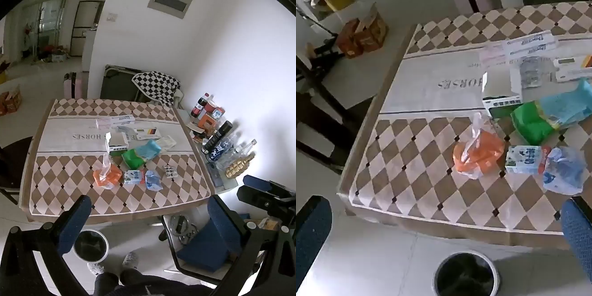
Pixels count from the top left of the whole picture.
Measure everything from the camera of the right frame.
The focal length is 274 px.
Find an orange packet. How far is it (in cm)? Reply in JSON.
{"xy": [479, 155], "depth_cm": 53.5}
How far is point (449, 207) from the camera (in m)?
0.514
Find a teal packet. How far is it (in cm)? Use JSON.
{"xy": [570, 102], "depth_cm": 53.0}
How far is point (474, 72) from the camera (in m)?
0.693
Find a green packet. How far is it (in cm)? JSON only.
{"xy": [532, 121], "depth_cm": 53.6}
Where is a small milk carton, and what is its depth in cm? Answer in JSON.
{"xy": [523, 159], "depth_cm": 50.1}
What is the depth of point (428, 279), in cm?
110.7
